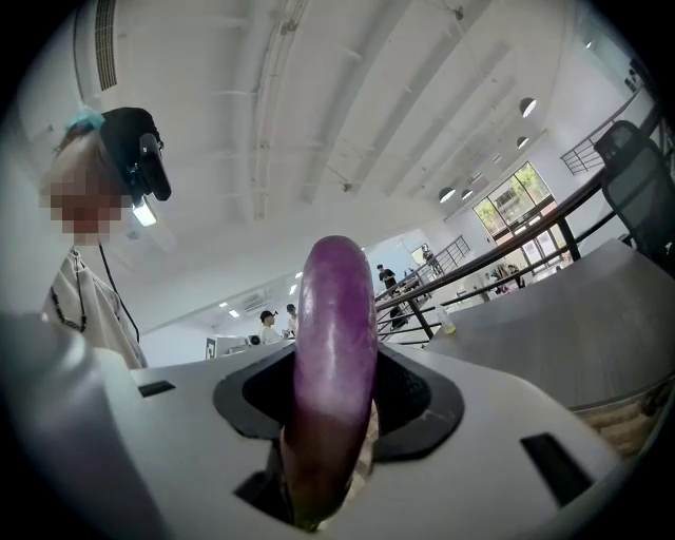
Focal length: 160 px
Which one's nearer, point (283, 235) or point (203, 263)?
point (203, 263)
How much distance separates the camera from point (323, 206), in m?
3.62 metres
What's the camera depth reading for point (352, 179), in m?
3.77 metres
Give me the depth of point (372, 149). I need it in m.
3.11 metres
